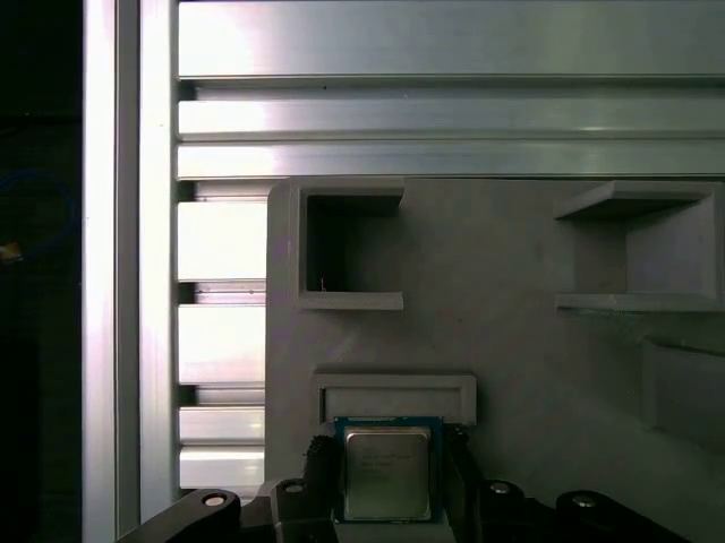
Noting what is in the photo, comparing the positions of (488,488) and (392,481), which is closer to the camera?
(488,488)

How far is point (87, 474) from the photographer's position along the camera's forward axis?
0.173 meters

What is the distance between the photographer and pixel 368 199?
14.1 cm

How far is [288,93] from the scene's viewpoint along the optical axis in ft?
0.588

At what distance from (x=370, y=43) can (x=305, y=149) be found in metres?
0.050

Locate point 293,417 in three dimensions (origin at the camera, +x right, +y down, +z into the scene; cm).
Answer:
(-2.5, 5.2, 16.7)

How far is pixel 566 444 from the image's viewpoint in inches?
6.58

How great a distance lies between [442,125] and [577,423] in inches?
4.95

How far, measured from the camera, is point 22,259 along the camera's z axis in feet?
3.378

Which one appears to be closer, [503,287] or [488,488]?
[488,488]

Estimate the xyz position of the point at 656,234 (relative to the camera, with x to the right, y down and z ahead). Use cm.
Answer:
(9.9, -1.4, 14.9)

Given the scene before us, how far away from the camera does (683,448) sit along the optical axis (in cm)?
16.7

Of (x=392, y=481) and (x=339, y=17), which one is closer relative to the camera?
(x=392, y=481)

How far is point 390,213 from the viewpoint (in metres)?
0.160

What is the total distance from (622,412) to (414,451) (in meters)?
0.082

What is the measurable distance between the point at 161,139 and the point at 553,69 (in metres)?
0.157

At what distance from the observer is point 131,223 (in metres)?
0.179

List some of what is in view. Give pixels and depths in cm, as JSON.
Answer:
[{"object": "grey tray", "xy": [521, 352], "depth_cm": 16.7}, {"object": "cpu", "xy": [387, 468], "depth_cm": 15.2}]
